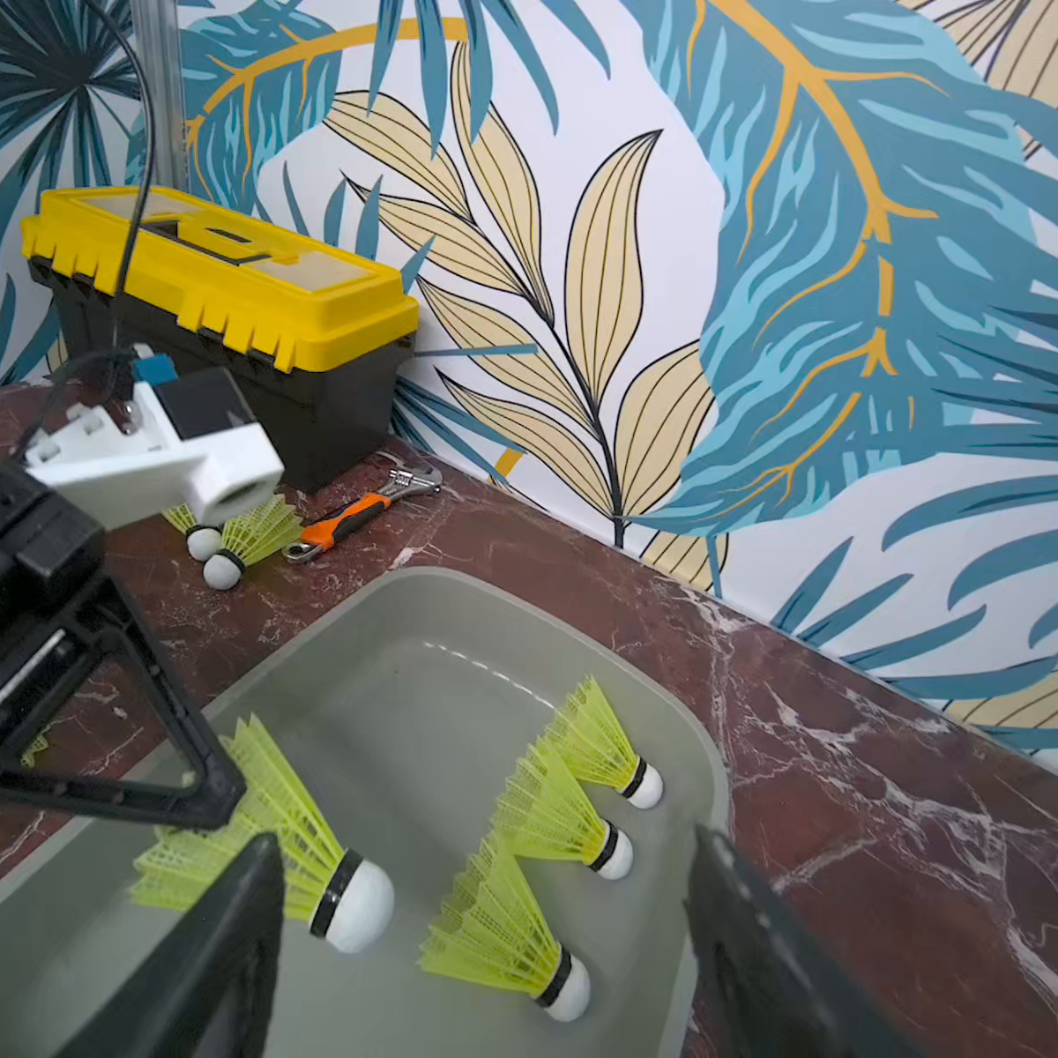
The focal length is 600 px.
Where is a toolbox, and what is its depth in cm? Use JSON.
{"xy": [248, 299], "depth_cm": 49.4}
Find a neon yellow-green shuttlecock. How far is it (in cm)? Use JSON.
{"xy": [547, 824], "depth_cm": 32.0}
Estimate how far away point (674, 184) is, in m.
0.50
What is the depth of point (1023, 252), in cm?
41.5
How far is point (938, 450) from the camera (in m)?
0.48
